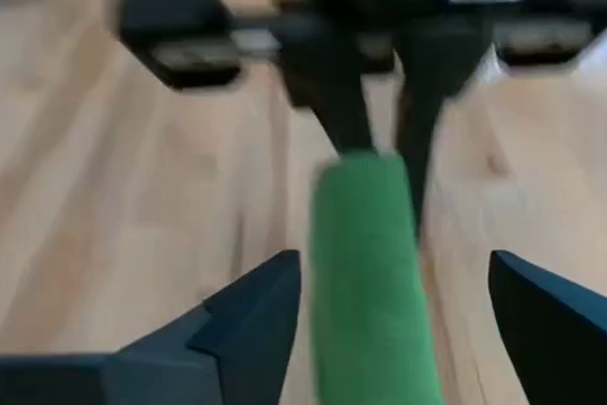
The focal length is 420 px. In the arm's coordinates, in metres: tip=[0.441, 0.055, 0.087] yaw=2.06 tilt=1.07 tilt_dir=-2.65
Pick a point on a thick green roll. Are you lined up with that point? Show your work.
Thick green roll: at (377, 380)
Where the gripper would land, going straight down: (394, 311)
Offset right in the image ≈ -0.005 m
Offset up in the image ≈ -0.018 m
Image right, in the arm's axes = (cos(yaw), sin(yaw)) = (cos(2.06), sin(2.06)) = (-0.470, 0.883)
Image up, in the arm's axes = (-sin(yaw), cos(yaw)) = (-0.883, -0.470)
Move = offset right × image right + offset up × image up = -0.005 × (-0.470, 0.883) + (-0.018) × (-0.883, -0.470) = (0.018, 0.004) m
Target = tip + move = (0.441, 0.055) + (0.018, 0.004) = (0.459, 0.059) m
Length of the move = √(0.018² + 0.004²) = 0.018 m
Lined up (within 0.02 m)? 0.018 < 0.02, so yes
